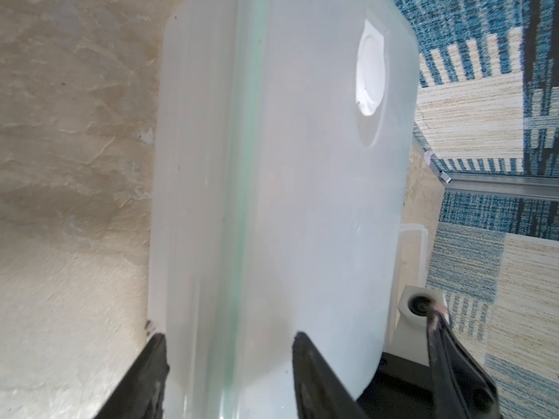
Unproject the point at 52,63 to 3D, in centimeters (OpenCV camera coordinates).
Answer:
(-8.5, -5.2, 8.3)

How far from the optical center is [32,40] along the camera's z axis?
77 millimetres

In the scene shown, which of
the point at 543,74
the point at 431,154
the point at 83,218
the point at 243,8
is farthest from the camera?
the point at 431,154

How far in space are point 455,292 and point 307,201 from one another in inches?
26.12

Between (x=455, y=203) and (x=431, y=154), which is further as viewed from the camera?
(x=455, y=203)

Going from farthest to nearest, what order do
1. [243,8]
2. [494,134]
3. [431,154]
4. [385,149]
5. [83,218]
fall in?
[431,154] > [494,134] > [385,149] > [83,218] > [243,8]

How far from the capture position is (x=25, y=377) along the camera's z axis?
91 millimetres

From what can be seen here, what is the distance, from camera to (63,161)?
0.297 feet

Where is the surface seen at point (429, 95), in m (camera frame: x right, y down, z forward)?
(0.193, -0.143, 0.385)

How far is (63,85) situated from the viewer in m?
0.087

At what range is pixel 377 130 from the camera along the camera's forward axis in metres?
0.149

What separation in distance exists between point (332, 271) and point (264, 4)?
4.11 inches

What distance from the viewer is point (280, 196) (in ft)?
0.313

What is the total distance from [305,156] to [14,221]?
111 millimetres

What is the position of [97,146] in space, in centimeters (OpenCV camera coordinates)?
(-7.7, -2.5, 9.9)

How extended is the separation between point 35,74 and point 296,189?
0.104 metres

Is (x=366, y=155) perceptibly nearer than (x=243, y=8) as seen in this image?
No

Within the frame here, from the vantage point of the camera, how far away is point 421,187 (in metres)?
0.500

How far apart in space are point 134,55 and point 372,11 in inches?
4.53

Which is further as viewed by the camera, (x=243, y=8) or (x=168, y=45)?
(x=168, y=45)

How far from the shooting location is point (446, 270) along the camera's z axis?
660 mm

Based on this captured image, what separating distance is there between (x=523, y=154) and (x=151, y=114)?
0.602m

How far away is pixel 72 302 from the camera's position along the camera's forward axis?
0.328 feet
